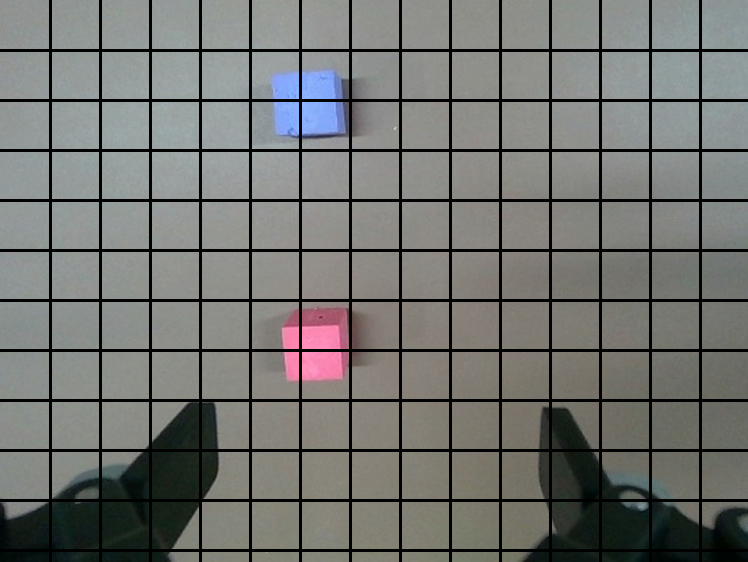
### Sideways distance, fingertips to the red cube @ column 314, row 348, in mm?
left 94

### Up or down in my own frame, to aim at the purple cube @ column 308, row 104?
up

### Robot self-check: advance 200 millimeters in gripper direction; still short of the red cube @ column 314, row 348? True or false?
True

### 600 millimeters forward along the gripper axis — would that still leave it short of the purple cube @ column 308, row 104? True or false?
False

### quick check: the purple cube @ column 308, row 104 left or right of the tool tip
left

